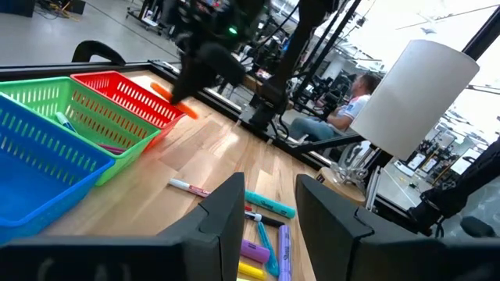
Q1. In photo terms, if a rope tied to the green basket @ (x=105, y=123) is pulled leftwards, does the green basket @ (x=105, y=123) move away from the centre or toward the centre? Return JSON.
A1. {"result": "away from the centre"}

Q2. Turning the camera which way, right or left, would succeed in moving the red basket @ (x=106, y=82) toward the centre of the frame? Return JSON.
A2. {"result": "left"}

